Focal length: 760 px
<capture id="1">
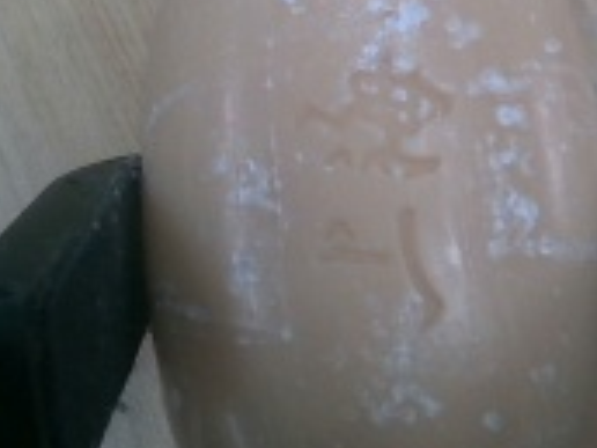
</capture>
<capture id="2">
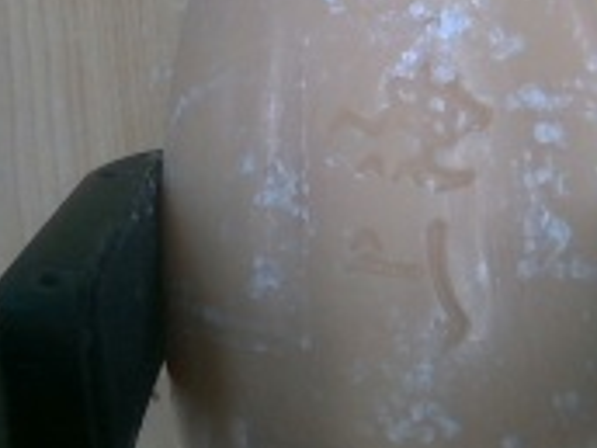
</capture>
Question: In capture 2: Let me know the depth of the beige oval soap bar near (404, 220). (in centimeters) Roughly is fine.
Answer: It's roughly 8 cm from the lens.

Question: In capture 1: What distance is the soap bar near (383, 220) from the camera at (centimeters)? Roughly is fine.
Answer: Close to 7 cm.

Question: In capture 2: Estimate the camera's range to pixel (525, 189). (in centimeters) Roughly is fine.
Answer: 8 cm from the camera.

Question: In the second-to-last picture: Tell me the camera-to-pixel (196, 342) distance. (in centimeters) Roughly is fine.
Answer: About 8 cm.

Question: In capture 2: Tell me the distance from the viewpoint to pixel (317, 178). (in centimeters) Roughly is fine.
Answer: Looks like 8 cm.

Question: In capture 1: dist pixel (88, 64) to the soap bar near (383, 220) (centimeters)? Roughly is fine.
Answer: Around 6 cm, point to point.

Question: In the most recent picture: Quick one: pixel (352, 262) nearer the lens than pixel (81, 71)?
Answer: Yes

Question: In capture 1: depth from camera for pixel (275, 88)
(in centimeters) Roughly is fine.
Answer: Estimated at 8 cm.

